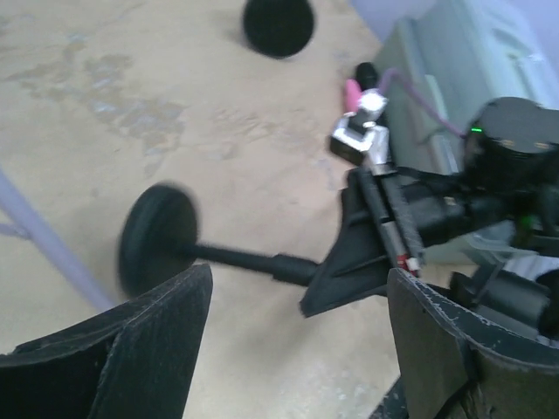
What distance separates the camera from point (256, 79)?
568 millimetres

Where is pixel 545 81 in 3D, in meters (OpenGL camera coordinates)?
(0.390, 0.188, -0.512)

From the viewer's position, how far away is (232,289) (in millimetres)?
417

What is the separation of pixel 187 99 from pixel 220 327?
28.9 cm

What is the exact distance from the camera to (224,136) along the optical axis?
1.638ft

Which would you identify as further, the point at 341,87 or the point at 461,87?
the point at 341,87

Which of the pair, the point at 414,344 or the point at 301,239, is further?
the point at 301,239

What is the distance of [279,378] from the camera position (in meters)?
0.396

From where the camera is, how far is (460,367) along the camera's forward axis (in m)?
0.071

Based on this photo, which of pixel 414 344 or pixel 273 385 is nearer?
pixel 414 344

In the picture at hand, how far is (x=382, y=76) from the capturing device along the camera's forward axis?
62.5cm

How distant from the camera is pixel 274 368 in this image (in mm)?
398

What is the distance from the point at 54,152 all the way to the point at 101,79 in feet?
0.367

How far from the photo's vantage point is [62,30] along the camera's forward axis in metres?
0.466

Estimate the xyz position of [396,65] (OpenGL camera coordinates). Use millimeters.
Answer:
(196, 243, -616)

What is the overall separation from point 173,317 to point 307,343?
0.343 m

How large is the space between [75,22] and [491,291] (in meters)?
0.546
